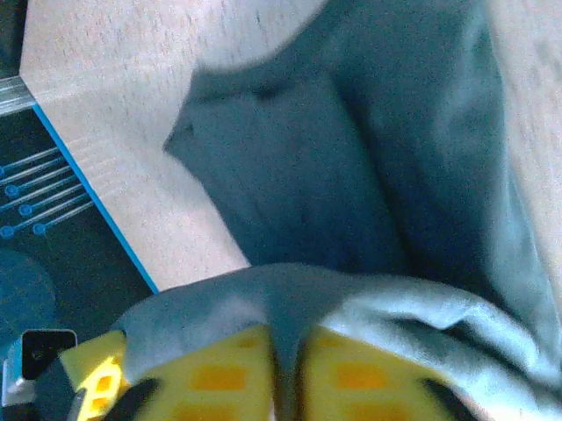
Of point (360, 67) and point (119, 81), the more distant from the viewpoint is point (119, 81).
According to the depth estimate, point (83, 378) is 20.0 centimetres from the camera.
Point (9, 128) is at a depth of 56.3 centimetres.
